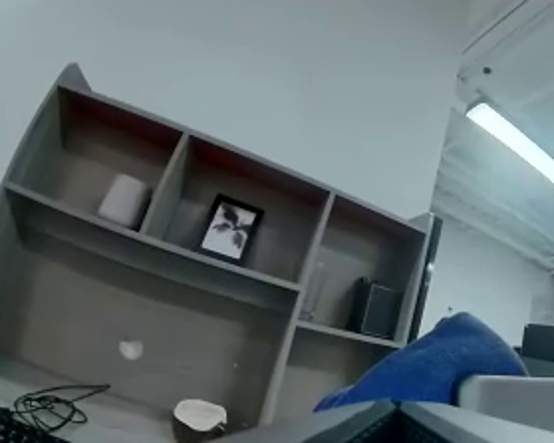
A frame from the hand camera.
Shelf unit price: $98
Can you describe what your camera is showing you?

A tilted view of a grey shelving unit against a pale wall, with a few objects on its shelves, a blue object at the lower right and a ceiling light beyond.

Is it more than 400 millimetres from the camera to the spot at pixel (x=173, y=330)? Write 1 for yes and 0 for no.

1

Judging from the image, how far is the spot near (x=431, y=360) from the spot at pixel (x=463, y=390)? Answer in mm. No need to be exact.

23 millimetres

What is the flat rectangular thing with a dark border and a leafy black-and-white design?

A framed picture

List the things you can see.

Shelves, framed picture, white object, black box-like object, cable, blue object, ceiling light

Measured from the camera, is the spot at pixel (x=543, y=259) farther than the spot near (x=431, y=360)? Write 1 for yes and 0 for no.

1

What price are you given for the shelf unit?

$98

